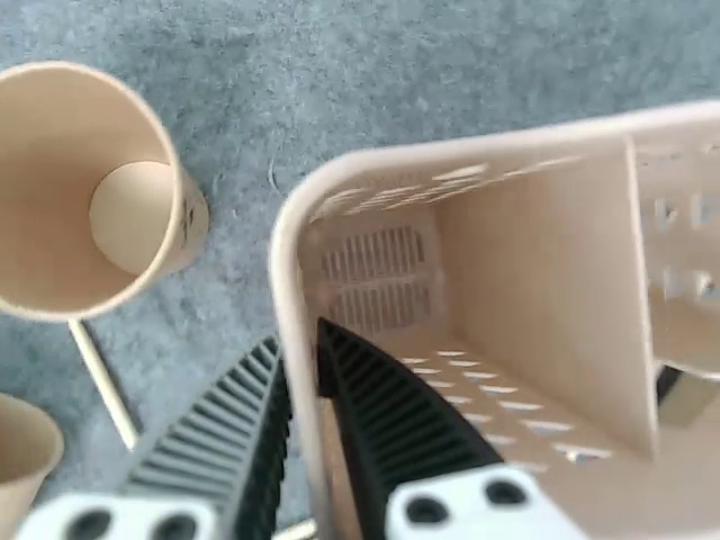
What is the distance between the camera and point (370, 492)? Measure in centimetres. About 8.3cm from the camera.
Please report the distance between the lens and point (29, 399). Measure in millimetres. 242mm or so.
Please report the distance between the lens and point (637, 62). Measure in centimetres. 24.2cm from the camera.
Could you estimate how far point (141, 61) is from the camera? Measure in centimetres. I'd say 24.2cm.
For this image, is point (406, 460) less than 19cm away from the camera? yes
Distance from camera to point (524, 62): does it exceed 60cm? no
